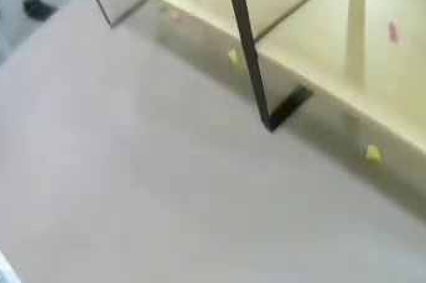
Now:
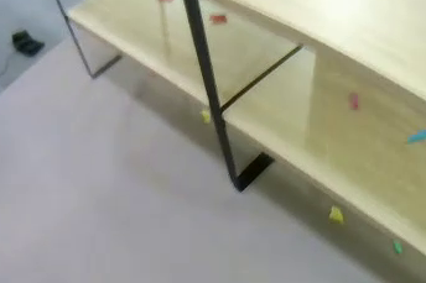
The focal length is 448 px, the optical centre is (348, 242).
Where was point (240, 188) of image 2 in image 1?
[271, 128]
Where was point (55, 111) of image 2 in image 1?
[73, 62]
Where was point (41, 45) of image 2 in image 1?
[52, 8]
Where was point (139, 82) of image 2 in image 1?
[162, 27]
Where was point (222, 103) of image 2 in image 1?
[254, 35]
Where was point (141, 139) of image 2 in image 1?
[166, 82]
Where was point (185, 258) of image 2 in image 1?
[215, 201]
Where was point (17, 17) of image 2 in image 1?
out of view
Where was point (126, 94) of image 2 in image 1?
[149, 41]
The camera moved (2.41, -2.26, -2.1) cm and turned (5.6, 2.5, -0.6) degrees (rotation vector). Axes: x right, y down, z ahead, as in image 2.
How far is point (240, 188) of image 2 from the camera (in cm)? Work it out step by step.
Same point in image 1: (271, 128)
Lens distortion: too large to triangulate
Depth by eye ≈ 62.7 cm
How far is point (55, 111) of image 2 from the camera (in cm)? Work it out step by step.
Same point in image 1: (73, 62)
Lens distortion: too large to triangulate
Depth by eye ≈ 67.8 cm
